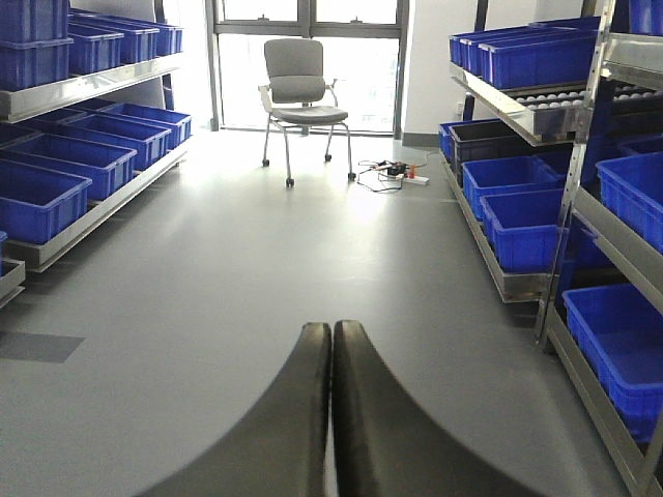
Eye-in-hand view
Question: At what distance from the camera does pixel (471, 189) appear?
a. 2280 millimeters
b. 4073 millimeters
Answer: a

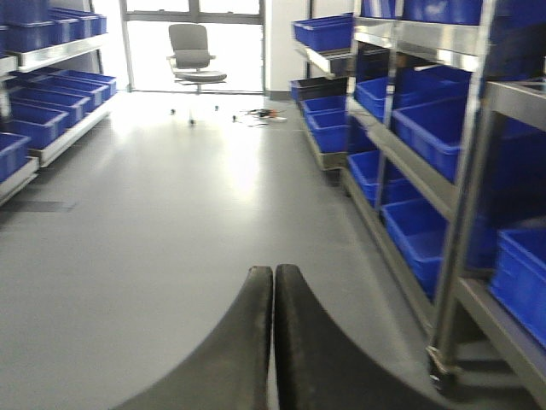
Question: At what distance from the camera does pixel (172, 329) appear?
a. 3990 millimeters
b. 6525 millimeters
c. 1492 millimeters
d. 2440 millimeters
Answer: c

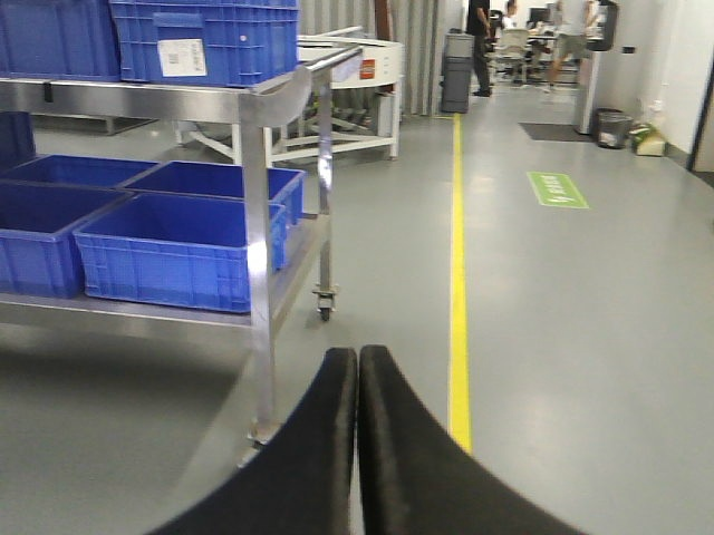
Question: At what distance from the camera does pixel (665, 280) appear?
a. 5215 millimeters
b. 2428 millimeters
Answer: b

